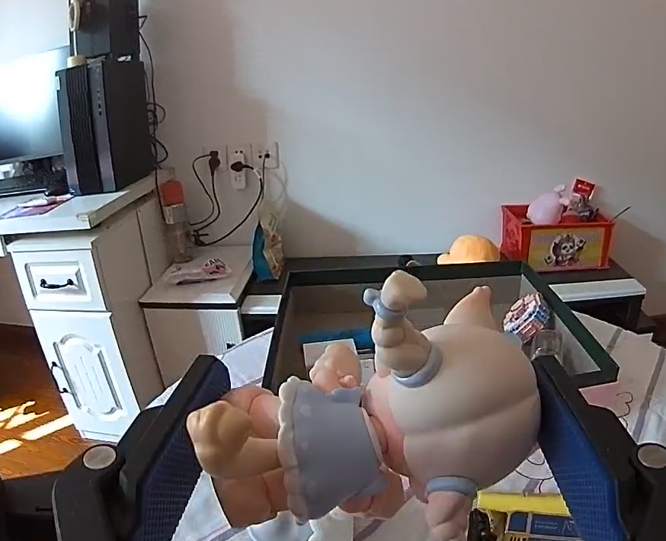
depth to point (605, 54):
1.3 m
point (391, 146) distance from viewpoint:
1.4 m
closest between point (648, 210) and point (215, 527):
point (215, 527)
